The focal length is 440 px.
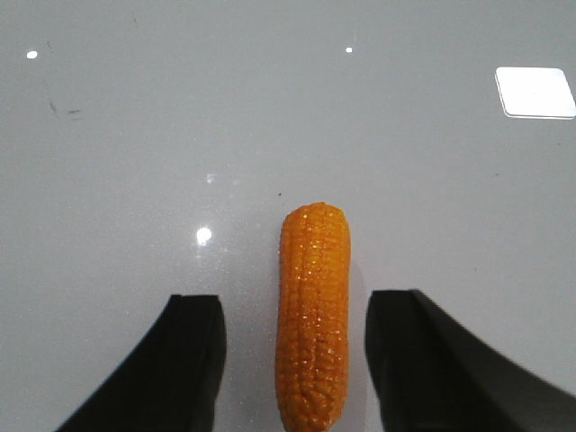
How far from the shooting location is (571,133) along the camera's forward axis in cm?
35.6

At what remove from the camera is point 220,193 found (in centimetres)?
33.3

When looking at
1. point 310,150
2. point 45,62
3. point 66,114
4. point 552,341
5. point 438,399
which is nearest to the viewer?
point 438,399

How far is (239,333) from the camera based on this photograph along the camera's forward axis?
0.899ft

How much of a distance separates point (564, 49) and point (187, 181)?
0.365m

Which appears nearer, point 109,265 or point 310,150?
point 109,265

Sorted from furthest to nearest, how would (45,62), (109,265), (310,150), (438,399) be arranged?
(45,62) > (310,150) > (109,265) > (438,399)

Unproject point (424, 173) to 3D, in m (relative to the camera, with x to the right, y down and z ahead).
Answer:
(0.106, -0.025, 0.338)

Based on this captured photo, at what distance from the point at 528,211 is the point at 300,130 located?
18.0 cm

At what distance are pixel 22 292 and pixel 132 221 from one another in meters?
0.082

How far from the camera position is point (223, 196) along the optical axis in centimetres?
33.1

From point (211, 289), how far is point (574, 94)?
344mm

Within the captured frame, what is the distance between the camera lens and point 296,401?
0.213 metres

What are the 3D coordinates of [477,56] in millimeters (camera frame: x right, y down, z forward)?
(177, -138, 412)

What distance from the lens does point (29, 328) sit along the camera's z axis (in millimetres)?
279

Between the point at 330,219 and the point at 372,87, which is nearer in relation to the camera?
the point at 330,219

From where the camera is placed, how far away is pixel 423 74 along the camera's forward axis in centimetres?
40.0

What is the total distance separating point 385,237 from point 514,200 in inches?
3.93

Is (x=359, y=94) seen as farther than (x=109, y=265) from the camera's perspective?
Yes

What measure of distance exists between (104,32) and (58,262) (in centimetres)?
25.7

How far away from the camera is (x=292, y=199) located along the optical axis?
0.328 metres

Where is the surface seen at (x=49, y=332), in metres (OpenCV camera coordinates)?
(-0.146, 0.079, 0.278)

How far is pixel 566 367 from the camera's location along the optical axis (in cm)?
25.7
